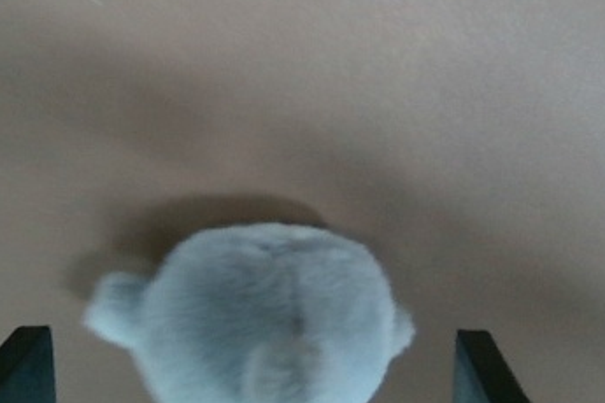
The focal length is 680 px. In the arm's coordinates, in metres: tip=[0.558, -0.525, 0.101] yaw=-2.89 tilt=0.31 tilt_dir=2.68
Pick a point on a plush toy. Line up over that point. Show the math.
Plush toy: pixel (265, 332)
Where the gripper would land: (216, 240)
Gap right in the image ≈ 0.010 m
Gap up in the image ≈ -0.019 m
Image right, in the arm's axes = (cos(yaw), sin(yaw)) = (cos(-2.89), sin(-2.89)) = (-0.969, -0.249)
Image up, in the arm's axes = (-sin(yaw), cos(yaw)) = (0.249, -0.969)
Move = gap right × image right + gap up × image up = 0.010 × (-0.969, -0.249) + (-0.019) × (0.249, -0.969) = (-0.014, 0.016) m
Goal = tip + move = (0.558, -0.525) + (-0.014, 0.016) = (0.544, -0.509) m
Length of the move = √((-0.014)² + 0.016²) = 0.021 m
Lined up before moving (within 0.02 m)? 0.021 ≥ 0.02, so no
